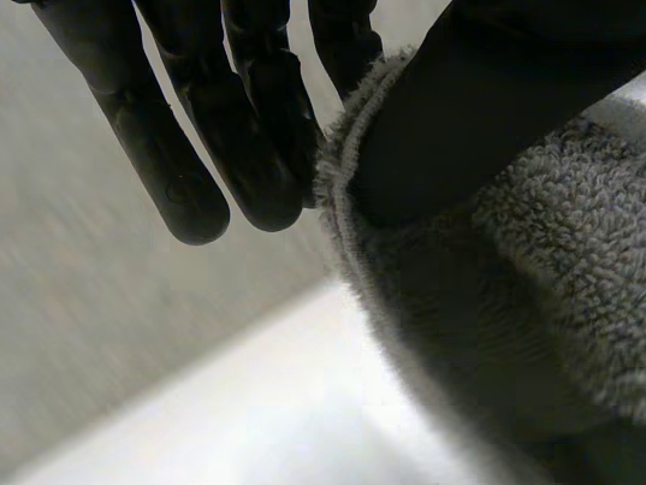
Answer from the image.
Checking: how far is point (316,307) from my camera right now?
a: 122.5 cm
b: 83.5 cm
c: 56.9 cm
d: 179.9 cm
c
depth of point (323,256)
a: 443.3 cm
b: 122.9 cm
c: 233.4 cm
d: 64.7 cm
d
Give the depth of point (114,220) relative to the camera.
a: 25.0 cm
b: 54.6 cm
b
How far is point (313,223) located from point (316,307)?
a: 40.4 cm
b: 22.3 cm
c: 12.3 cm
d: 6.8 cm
c
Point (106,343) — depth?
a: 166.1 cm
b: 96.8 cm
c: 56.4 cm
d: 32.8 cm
c
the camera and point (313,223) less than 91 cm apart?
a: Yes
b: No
a
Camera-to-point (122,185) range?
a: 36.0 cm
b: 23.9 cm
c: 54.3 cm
c
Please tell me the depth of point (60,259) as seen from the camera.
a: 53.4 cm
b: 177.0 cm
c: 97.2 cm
a
